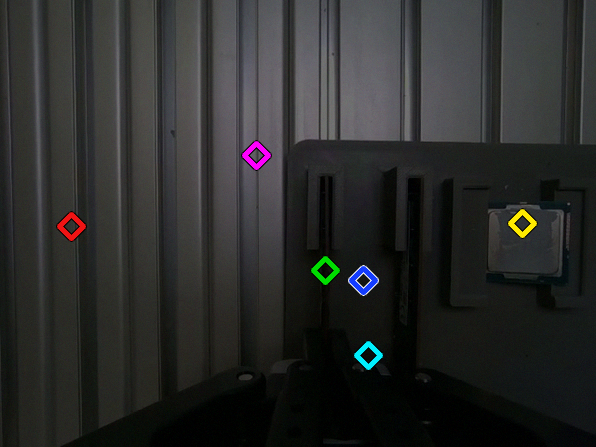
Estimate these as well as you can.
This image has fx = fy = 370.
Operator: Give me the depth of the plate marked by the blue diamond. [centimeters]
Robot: 17.1 cm
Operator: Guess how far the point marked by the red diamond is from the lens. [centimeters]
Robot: 17.8 cm
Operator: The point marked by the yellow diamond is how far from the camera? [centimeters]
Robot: 16.2 cm
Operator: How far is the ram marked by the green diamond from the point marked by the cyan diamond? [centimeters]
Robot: 4.6 cm
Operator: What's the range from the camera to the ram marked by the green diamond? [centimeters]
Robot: 16.6 cm
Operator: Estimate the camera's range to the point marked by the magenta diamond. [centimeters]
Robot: 17.8 cm
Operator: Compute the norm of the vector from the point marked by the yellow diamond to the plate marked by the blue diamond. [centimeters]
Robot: 7.5 cm
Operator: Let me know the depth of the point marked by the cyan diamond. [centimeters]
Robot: 17.2 cm
